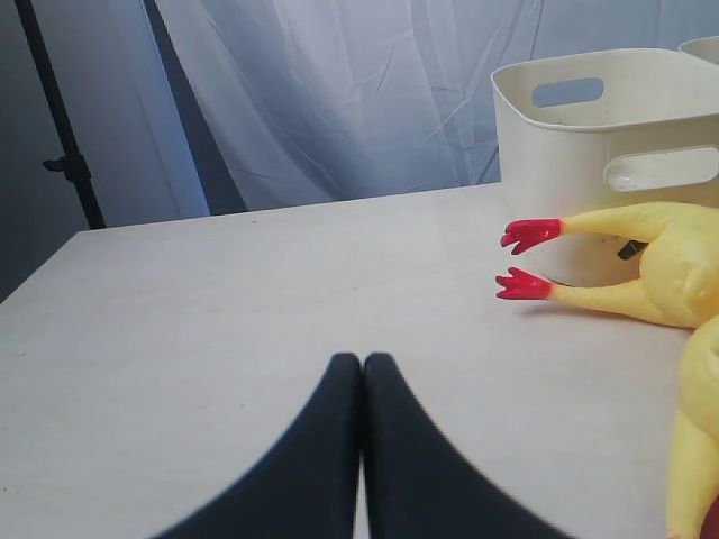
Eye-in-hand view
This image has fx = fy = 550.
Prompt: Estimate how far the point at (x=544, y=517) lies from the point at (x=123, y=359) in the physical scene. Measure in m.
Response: 0.347 meters

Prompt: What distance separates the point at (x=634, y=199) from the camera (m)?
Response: 0.403 meters

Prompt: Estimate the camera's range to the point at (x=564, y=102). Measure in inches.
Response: 26.2 inches

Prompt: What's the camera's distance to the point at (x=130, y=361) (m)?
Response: 0.467 meters

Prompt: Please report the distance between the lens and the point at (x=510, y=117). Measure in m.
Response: 0.475 meters

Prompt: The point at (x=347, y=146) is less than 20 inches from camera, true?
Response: Nope

